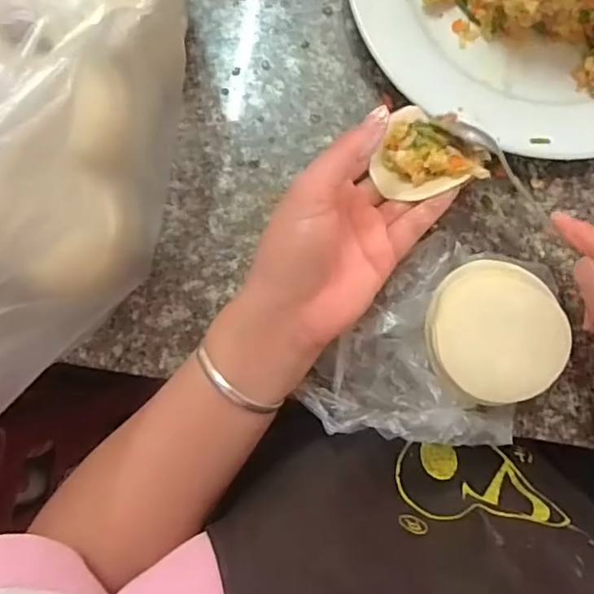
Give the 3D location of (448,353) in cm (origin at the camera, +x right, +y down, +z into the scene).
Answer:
(8.2, 3.0, 30.6)

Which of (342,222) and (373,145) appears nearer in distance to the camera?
(373,145)

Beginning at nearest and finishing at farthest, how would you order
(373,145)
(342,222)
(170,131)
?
(373,145) < (342,222) < (170,131)

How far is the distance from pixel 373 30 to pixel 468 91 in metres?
0.066

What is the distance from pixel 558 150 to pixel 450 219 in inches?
2.76

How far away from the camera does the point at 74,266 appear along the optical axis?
290 mm

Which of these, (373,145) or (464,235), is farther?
(464,235)

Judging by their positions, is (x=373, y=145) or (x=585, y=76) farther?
(x=585, y=76)

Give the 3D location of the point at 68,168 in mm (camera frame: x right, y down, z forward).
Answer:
(-108, -61, 268)

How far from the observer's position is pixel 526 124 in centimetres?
32.8

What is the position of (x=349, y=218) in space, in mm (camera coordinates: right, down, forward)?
(29, -43, 310)

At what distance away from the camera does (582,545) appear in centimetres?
27.3

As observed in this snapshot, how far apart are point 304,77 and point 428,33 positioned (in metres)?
0.078

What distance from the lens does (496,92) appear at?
0.337 metres

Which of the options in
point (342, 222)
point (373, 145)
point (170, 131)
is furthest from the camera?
point (170, 131)

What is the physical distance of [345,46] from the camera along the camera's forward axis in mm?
357

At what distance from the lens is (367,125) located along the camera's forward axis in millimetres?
269

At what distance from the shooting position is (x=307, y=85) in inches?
14.09

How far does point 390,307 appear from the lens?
1.076ft

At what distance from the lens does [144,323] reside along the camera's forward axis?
36.0 cm

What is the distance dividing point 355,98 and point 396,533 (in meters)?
0.252

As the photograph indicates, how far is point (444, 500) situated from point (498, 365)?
0.258 ft

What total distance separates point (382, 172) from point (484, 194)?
0.072 m
